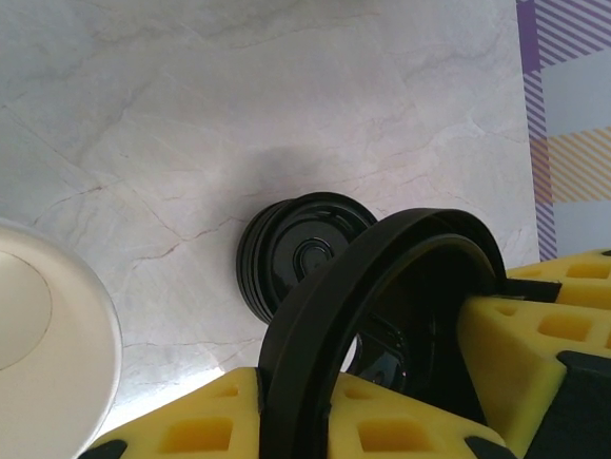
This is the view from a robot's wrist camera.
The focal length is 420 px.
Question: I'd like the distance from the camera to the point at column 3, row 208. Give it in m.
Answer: Approximately 0.200 metres.

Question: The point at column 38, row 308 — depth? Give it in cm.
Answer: Approximately 20.8 centimetres.

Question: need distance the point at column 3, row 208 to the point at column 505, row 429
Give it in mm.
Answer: Approximately 230 millimetres.

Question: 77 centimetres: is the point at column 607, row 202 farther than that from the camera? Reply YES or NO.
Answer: NO.

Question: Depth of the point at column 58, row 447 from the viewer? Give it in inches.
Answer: Approximately 4.9 inches.

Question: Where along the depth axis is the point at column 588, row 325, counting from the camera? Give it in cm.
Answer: Approximately 9.5 centimetres.

